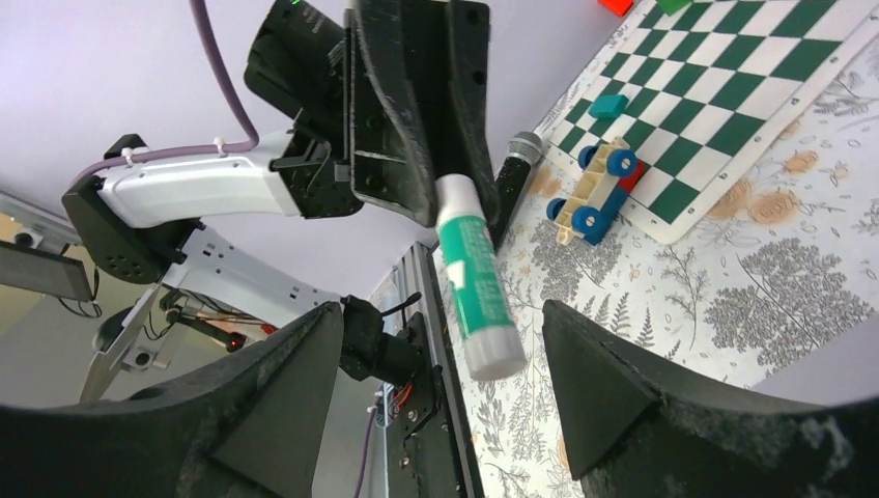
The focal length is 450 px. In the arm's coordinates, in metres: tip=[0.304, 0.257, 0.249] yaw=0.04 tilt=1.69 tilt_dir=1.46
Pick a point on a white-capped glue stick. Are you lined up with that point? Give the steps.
White-capped glue stick: at (492, 342)
Spot straight below the gripper: (460, 319)
Error right in the image ≈ 0.007 m
Error up in the image ≈ -0.011 m
Image right, in the arm's axes = (cos(yaw), sin(yaw)) = (cos(0.04), sin(0.04)) = (0.999, 0.040)
Image up, in the arm's axes = (-sin(yaw), cos(yaw)) = (-0.040, 0.999)
Move = error right × image right + error up × image up = 0.007 × (0.999, 0.040) + (-0.011) × (-0.040, 0.999) = (0.007, -0.011) m
Goal = tip + move = (0.304, 0.257) + (0.007, -0.011) = (0.311, 0.246) m
Length of the move = √(0.007² + (-0.011)²) = 0.013 m
Lined up (within 0.02 m)? 0.013 < 0.02, so yes
